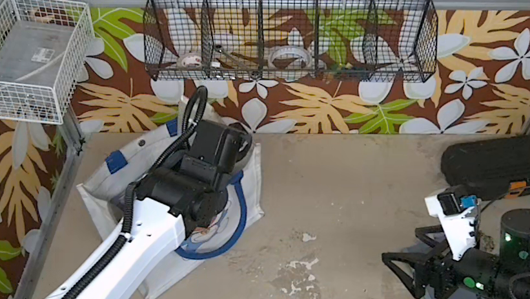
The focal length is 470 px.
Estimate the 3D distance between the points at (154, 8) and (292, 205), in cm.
50.8
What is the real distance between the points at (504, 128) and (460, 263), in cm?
78.4
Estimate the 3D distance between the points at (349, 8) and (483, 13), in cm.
29.4
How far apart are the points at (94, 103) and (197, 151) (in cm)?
68.5
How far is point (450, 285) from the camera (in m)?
0.641
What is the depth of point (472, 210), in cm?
61.9
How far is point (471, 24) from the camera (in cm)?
102.3
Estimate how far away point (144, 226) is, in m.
0.525
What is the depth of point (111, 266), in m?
0.485
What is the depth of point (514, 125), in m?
1.254
